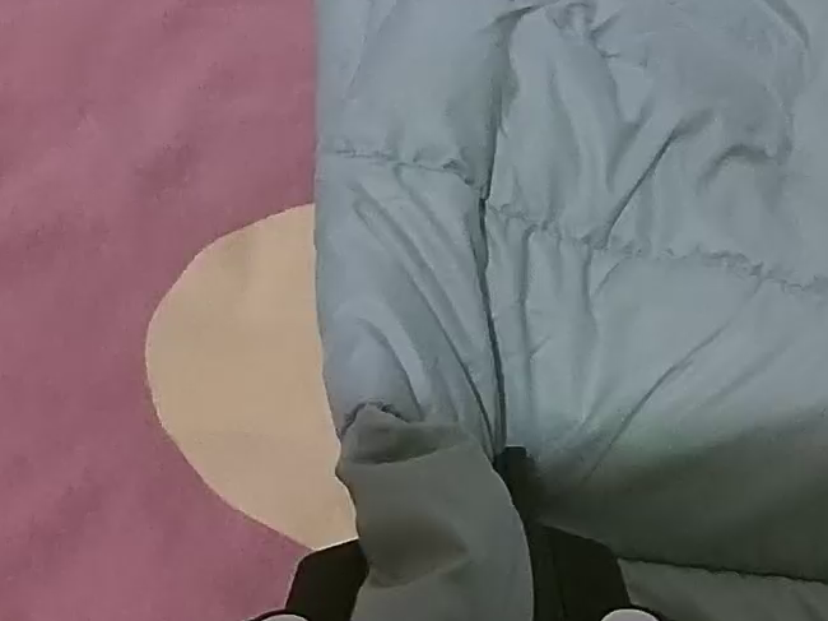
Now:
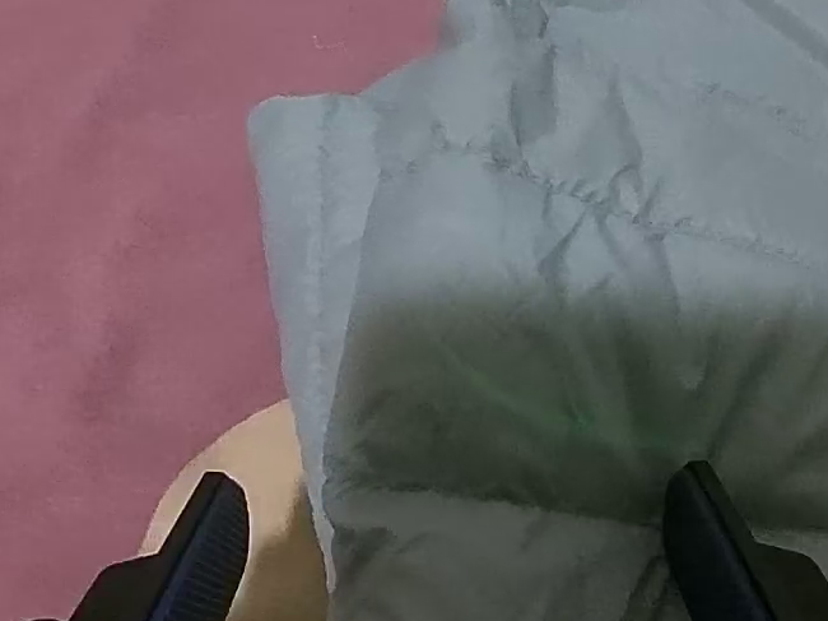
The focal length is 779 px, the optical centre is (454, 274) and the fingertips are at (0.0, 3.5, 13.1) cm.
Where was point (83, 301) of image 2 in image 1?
[157, 117]
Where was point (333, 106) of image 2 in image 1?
out of view
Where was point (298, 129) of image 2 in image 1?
out of view
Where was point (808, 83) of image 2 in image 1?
[757, 18]
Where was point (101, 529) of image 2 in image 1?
[139, 270]
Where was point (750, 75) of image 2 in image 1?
[707, 2]
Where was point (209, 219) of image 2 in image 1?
[273, 74]
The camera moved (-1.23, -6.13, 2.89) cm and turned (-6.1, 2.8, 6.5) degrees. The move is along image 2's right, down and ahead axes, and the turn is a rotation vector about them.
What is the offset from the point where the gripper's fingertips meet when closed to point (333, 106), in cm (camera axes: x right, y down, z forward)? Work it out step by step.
Match in image 1: out of view, so can't triangulate
Estimated depth ~ 16.6 cm
Right of the camera ~ -2.7 cm
Down from the camera ~ -3.7 cm
Offset = (right, down, depth) - fingertips = (-2.7, -3.7, 16.6) - (0.0, 3.5, 13.1) = (-2.7, -7.2, 3.5) cm
Would closing now pinch that exact spot? no
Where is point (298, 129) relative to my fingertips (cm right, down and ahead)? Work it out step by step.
Match in image 1: out of view, so can't triangulate
Estimated depth ~ 16.4 cm
Right of the camera = (x - centre x) * depth / focal length = (298 - 454) * 16.4 / 779 = -3.3 cm
Down from the camera = (y - centre y) * depth / focal length = (129 - 274) * 16.4 / 779 = -3.1 cm
Offset = (right, down, depth) - fingertips = (-3.3, -3.1, 16.4) - (0.0, 3.5, 13.1) = (-3.3, -6.6, 3.3) cm
Would closing now pinch that exact spot? no
